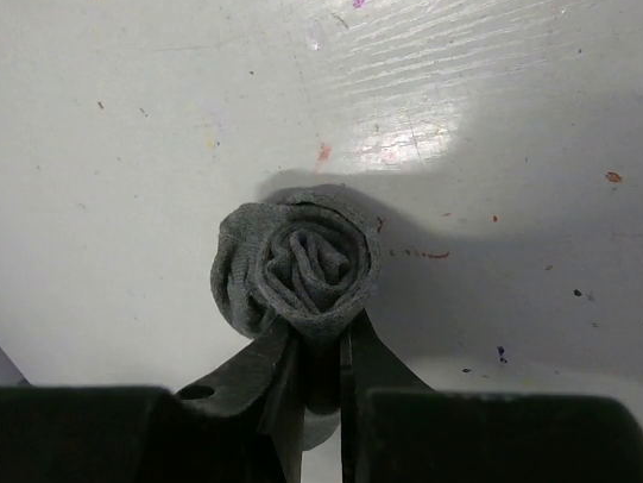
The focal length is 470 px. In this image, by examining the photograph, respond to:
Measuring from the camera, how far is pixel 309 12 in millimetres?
114

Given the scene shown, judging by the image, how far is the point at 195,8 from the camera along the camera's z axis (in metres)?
0.133

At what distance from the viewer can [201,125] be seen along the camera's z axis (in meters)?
0.158

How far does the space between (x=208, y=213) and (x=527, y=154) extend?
121 mm

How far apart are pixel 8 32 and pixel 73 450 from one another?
0.220 meters

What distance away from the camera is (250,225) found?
14.8cm

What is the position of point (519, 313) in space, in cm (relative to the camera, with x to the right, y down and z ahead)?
(5.4, 2.0, 12.5)

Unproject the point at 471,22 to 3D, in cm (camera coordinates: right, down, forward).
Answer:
(3.1, -4.5, 9.4)

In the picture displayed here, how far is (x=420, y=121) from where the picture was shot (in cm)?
11.2

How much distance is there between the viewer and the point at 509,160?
0.104m

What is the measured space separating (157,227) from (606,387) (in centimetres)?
18.1

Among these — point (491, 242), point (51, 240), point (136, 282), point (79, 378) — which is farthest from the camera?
point (79, 378)

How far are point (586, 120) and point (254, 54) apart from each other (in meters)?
0.086

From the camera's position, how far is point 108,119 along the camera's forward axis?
0.187 metres

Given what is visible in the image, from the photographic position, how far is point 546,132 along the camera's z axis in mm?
97

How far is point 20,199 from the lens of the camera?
285mm

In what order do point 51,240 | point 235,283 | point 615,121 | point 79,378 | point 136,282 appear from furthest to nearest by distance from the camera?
point 79,378 → point 51,240 → point 136,282 → point 235,283 → point 615,121

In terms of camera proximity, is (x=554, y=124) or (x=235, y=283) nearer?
(x=554, y=124)

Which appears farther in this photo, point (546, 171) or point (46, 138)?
point (46, 138)

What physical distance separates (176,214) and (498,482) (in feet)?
0.603

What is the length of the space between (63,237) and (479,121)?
258mm

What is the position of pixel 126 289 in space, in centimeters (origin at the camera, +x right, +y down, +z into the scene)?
(-11.0, 2.7, 26.8)

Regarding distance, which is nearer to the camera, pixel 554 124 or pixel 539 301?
pixel 554 124
